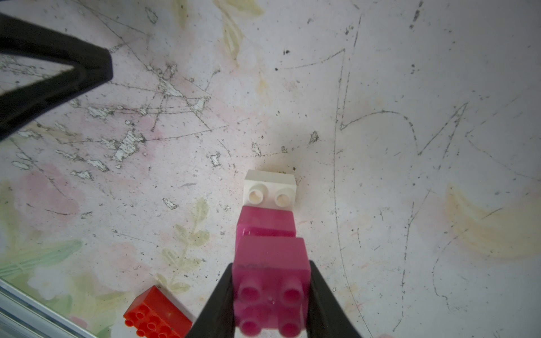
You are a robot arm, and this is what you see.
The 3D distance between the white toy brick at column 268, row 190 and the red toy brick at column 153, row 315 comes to 19.5 centimetres.
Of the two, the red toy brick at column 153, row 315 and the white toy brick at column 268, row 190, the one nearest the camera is the white toy brick.
